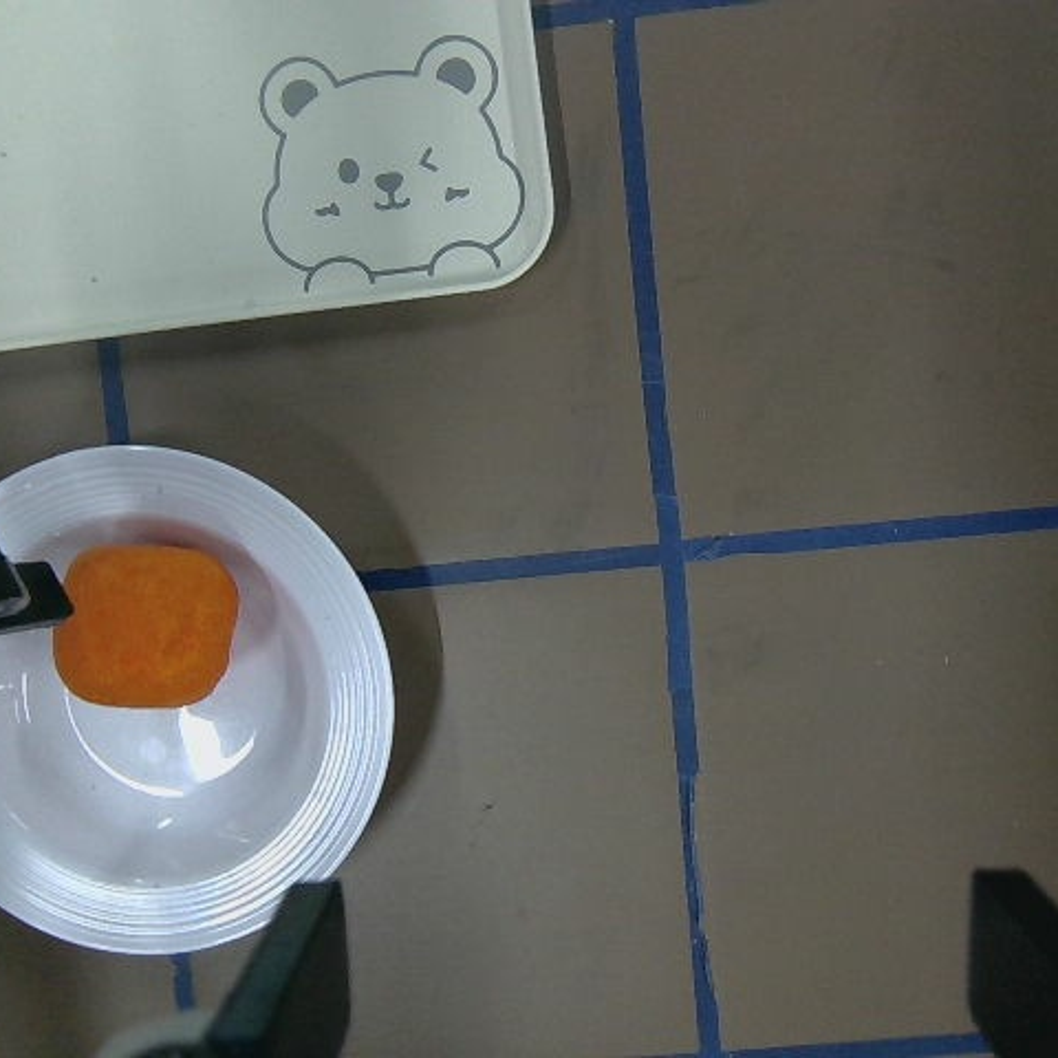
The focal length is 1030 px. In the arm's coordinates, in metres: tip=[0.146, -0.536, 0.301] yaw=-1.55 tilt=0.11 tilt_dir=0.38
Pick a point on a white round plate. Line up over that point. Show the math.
White round plate: pixel (126, 827)
Going straight down, the gripper lands at: (632, 650)
Offset right in the image: about -0.234 m
Offset up in the image: about -0.077 m
Image right, in the arm's axes = (cos(yaw), sin(yaw)) = (cos(-1.55), sin(-1.55)) = (0.021, -1.000)
Image up, in the arm's axes = (-sin(yaw), cos(yaw)) = (1.000, 0.021)
Move = offset right * image right + offset up * image up = -0.234 * (0.021, -1.000) + (-0.077) * (1.000, 0.021) = (-0.082, 0.232) m
Goal = tip + move = (0.146, -0.536) + (-0.082, 0.232) = (0.064, -0.304) m
Length of the move = sqrt((-0.082)^2 + 0.232^2) = 0.246 m
Lined up already (within 0.02 m)? 0.246 >= 0.02, so no
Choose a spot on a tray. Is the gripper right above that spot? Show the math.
Tray: pixel (98, 170)
Going straight down, the gripper lands at: (632, 650)
Offset right in the image: about -0.234 m
Offset up in the image: about 0.221 m
Image right, in the arm's axes = (cos(yaw), sin(yaw)) = (cos(-1.55), sin(-1.55)) = (0.021, -1.000)
Image up, in the arm's axes = (-sin(yaw), cos(yaw)) = (1.000, 0.021)
Move = offset right * image right + offset up * image up = -0.234 * (0.021, -1.000) + 0.221 * (1.000, 0.021) = (0.216, 0.239) m
Goal = tip + move = (0.146, -0.536) + (0.216, 0.239) = (0.362, -0.297) m
Length of the move = sqrt(0.216^2 + 0.239^2) = 0.322 m
Lined up (within 0.02 m)? 0.322 >= 0.02, so no
